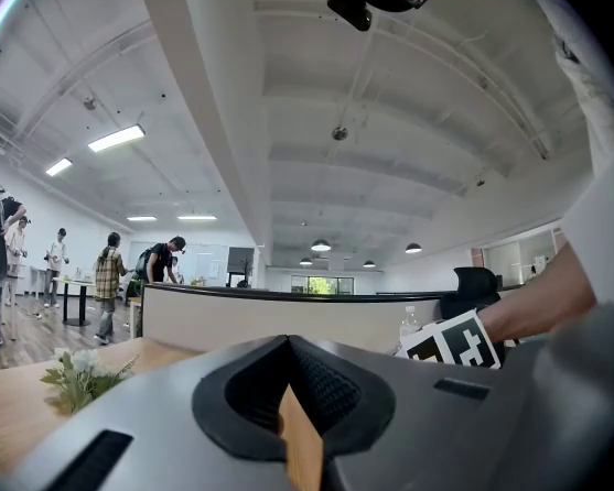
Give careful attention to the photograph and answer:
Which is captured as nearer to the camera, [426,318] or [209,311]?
[209,311]

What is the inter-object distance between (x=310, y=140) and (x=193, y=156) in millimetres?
2177

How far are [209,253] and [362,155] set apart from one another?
460.9 cm

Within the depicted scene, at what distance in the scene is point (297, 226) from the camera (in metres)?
5.156

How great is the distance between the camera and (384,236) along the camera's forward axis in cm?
566.3

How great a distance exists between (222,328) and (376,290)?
582.5 cm

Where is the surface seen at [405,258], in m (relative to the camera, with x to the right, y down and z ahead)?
(3.439, 0.408, 5.480)

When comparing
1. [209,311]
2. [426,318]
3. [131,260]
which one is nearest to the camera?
[209,311]

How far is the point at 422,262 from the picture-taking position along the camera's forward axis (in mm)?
4821

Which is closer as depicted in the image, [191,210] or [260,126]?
[260,126]

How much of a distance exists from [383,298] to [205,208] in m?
4.864

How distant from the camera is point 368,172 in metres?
3.304

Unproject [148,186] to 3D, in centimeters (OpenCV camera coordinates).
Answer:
(-380.8, -153.4, 290.0)

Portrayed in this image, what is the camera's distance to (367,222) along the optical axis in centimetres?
515.5

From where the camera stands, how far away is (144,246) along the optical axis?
3.978 meters

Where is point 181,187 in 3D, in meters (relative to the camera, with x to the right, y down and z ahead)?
(-2.962, -1.450, 3.235)

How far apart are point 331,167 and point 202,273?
433.2cm

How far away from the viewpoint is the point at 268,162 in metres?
2.975

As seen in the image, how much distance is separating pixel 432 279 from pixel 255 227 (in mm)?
5026

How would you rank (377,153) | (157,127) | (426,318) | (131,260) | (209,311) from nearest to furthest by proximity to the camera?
(209,311), (426,318), (157,127), (377,153), (131,260)

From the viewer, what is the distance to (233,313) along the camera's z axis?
1.892 ft

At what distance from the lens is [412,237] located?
209.07 inches
